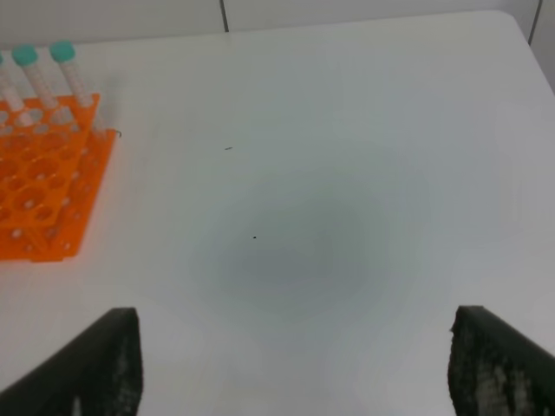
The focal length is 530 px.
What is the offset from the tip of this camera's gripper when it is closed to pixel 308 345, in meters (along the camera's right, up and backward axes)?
(0.019, -0.074, -0.282)

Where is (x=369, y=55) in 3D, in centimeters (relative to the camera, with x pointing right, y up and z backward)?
(11.0, 18.7, -64.5)

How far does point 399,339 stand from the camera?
40.0 centimetres

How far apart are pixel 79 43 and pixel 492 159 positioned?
0.540 m

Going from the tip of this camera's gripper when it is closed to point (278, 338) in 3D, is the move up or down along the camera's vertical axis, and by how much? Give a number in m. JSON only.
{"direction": "down", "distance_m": 0.070}

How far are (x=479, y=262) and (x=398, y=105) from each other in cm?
21.3

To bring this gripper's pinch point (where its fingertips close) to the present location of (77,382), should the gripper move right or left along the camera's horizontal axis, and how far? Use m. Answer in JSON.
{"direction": "left", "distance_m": 0.038}

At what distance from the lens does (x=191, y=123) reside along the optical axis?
585 mm

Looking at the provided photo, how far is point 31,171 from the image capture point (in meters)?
0.477

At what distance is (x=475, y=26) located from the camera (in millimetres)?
668

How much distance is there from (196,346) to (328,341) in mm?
101

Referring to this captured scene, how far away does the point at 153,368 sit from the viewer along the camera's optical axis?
1.311ft

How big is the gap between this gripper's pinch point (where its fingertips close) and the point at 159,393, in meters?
0.300

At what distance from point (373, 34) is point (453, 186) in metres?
0.272

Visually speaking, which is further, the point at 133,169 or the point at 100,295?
the point at 133,169

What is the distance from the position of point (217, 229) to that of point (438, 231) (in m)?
0.197

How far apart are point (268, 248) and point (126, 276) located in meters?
0.125

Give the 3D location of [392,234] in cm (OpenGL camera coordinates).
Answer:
(9.9, -2.2, -46.4)

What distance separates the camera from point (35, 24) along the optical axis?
689 mm

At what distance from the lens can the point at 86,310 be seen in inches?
17.22

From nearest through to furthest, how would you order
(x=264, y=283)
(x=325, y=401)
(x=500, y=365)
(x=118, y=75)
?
(x=500, y=365), (x=325, y=401), (x=264, y=283), (x=118, y=75)

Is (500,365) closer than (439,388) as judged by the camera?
Yes

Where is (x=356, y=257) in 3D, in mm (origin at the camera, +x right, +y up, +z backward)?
(66, -42, -451)

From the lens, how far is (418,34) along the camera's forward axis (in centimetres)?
66.5

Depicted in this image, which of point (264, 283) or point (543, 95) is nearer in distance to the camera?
point (264, 283)

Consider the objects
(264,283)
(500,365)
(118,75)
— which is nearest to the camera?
(500,365)

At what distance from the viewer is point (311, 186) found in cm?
50.9
